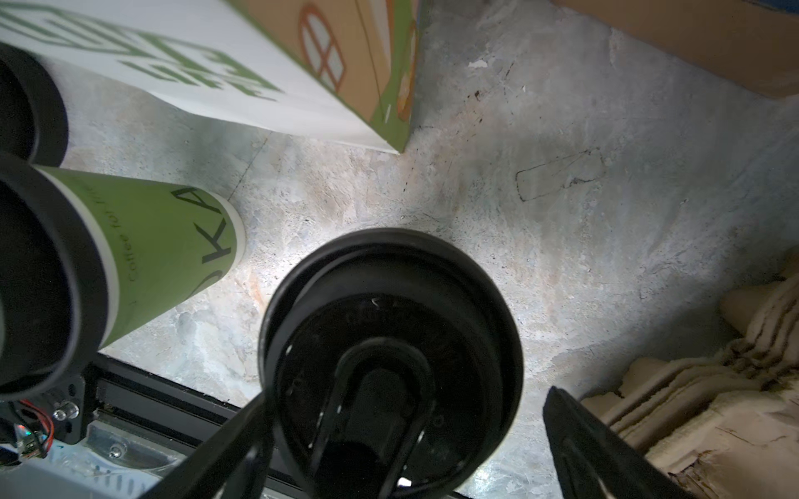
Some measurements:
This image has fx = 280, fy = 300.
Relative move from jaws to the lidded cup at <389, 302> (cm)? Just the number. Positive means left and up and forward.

[0.5, 4.0, 0.0]

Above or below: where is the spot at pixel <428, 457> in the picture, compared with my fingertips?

below

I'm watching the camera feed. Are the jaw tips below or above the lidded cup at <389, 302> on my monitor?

below

